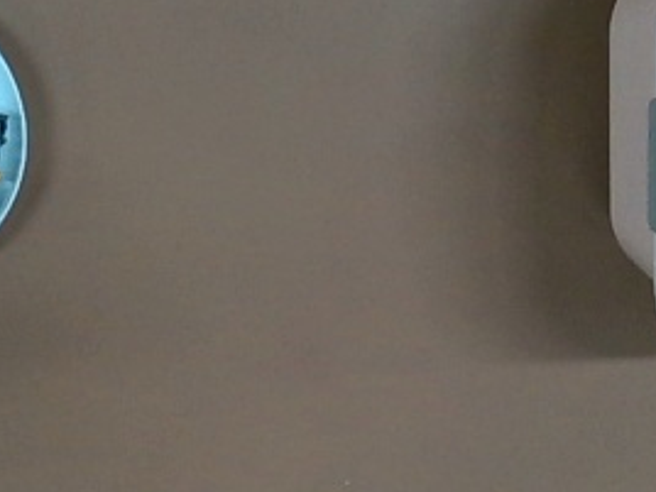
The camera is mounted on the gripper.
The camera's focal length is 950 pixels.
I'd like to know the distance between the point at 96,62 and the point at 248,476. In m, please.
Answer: 0.289
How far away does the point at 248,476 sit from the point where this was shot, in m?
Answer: 0.638
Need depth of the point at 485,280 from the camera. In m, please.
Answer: 0.618
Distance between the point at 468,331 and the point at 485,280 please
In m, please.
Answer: 0.035
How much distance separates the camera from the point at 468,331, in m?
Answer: 0.626
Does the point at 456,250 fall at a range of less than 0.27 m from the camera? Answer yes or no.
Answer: No
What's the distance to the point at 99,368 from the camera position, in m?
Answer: 0.609
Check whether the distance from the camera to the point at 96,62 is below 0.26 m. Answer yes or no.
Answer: No
